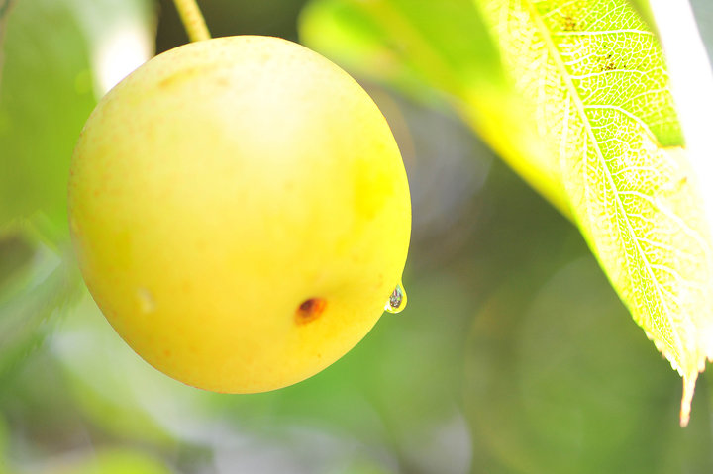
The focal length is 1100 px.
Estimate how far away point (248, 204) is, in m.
0.094
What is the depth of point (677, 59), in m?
0.087
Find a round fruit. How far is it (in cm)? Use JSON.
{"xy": [239, 214], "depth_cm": 9.3}
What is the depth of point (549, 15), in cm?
10.5
